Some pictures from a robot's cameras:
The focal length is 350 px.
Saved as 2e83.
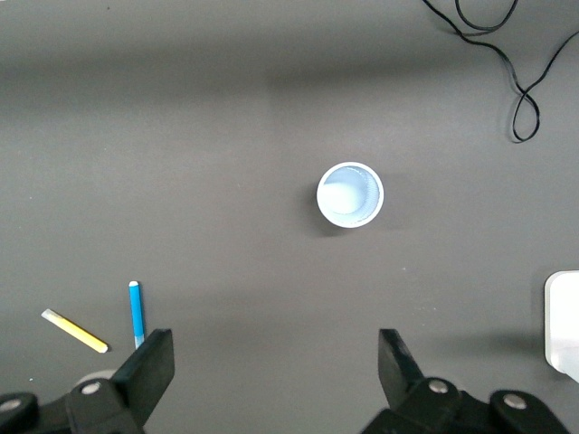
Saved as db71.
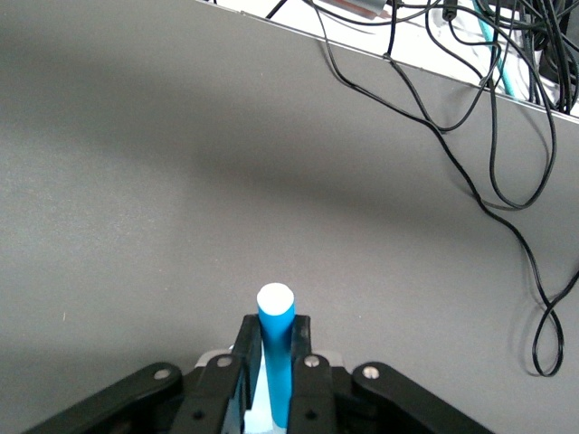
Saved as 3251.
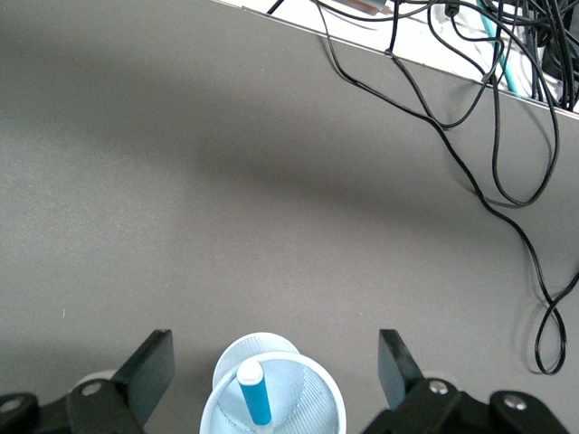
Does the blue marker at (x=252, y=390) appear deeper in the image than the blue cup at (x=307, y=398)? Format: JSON {"answer": false}
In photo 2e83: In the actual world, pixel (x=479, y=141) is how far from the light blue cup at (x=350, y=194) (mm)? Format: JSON {"answer_mm": 220}
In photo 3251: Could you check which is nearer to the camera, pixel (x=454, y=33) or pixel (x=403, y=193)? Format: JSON {"answer": "pixel (x=403, y=193)"}
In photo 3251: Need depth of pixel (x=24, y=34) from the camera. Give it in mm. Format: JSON {"answer_mm": 331}
